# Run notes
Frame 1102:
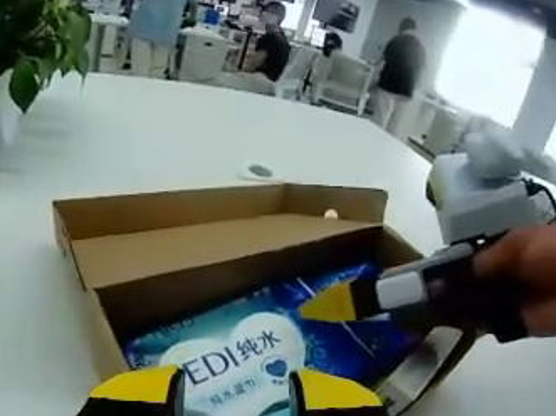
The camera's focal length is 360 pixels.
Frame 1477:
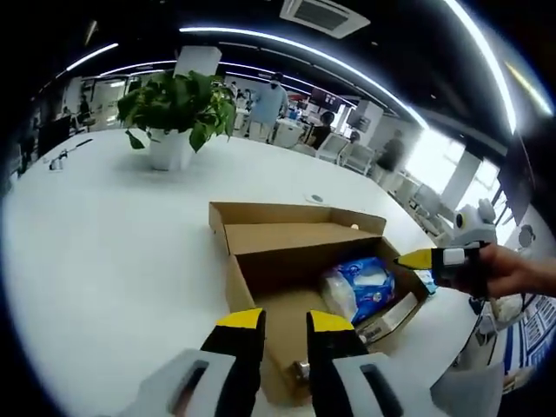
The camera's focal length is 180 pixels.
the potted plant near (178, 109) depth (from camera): 29.6 cm.
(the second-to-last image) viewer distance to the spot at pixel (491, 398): 30.0 cm.
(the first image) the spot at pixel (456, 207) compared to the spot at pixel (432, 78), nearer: The spot at pixel (456, 207).
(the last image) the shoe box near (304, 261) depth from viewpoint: 24.6 cm.
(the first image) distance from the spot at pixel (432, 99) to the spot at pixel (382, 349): 462.7 cm.
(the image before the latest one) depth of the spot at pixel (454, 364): 23.4 cm.
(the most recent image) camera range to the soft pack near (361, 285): 25.5 cm.
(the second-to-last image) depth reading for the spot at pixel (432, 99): 417.6 cm.
